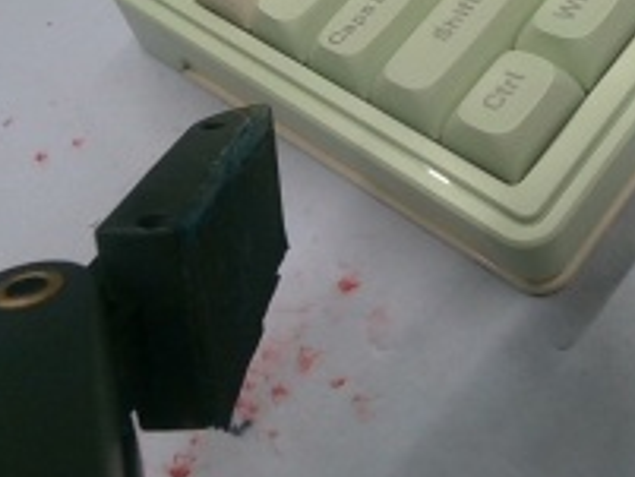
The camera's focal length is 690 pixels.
I'd like the distance from the camera to the point at x=481, y=453. (in centimeters) Answer: roughly 12.3 cm
Along the viewing direction, how far away is the point at x=541, y=345, in centimeters? Answer: roughly 12.6 cm
How much distance separates the camera from the point at x=399, y=175, in centimeters? Answer: roughly 13.0 cm
Relative to the camera, is the point at x=320, y=178 nearer than the point at x=538, y=383? Answer: no
Estimate the real-world distance between the point at x=399, y=175 and the point at x=80, y=247. (in centimeters) Answer: roughly 9.6 cm
Camera distance of the point at x=80, y=247, in centimeters? Answer: roughly 18.8 cm
the depth at the point at x=71, y=364, in centimeters? Answer: roughly 6.8 cm
Determine the distance from the point at x=481, y=453 to the point at x=71, y=364. (in centimeters) Answer: roughly 8.0 cm
